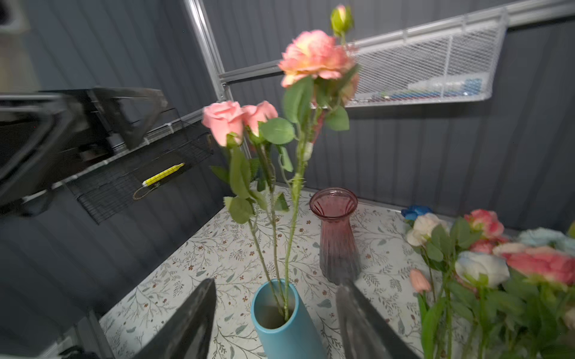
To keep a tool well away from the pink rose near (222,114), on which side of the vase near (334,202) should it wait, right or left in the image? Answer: Right
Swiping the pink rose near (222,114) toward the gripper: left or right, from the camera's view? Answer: Right
